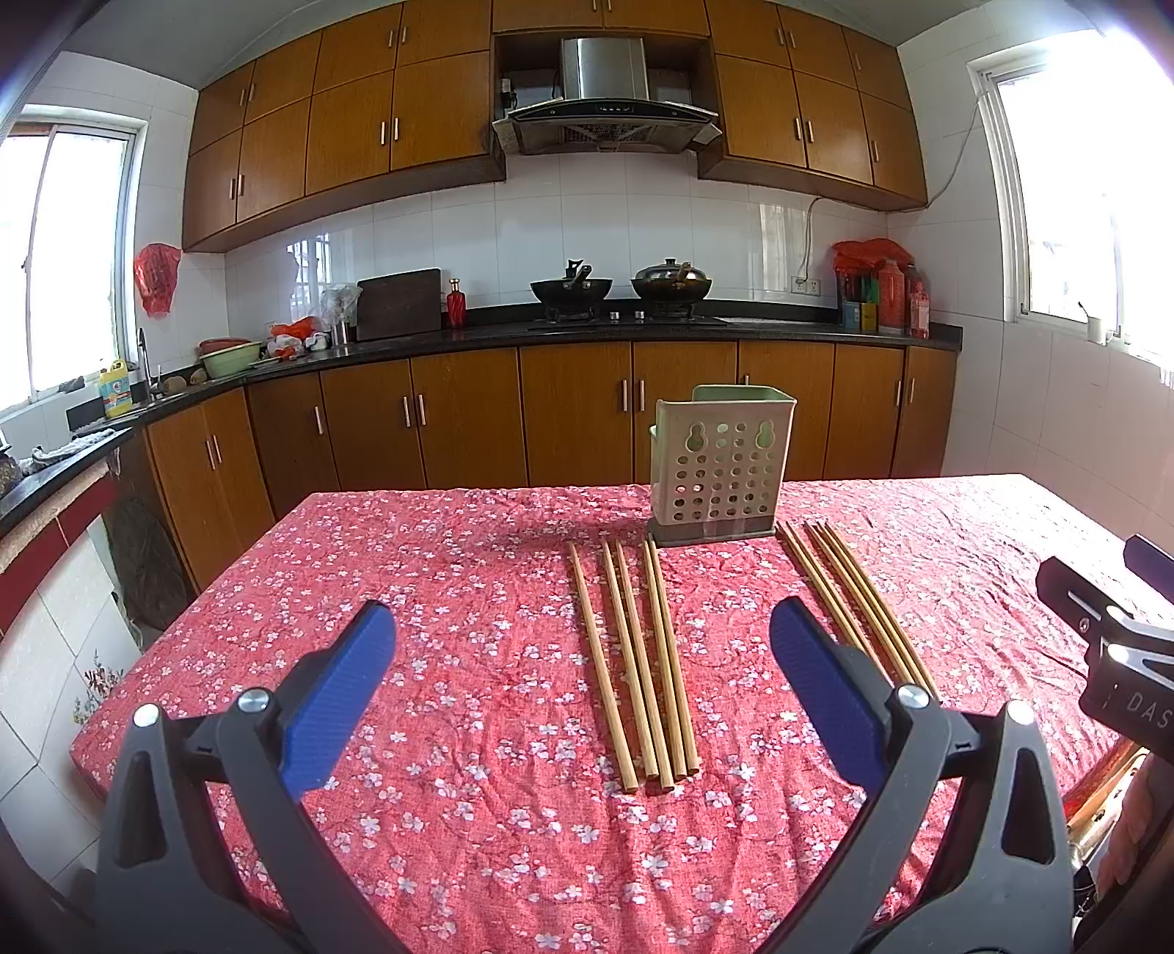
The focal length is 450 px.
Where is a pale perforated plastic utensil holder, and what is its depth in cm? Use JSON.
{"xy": [719, 445], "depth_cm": 39.6}
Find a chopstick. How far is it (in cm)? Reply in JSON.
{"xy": [580, 584], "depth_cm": 37.3}
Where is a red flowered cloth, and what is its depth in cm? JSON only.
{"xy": [475, 809], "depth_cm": 18.4}
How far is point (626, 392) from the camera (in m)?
1.53
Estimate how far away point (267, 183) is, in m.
1.28
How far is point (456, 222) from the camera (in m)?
1.77
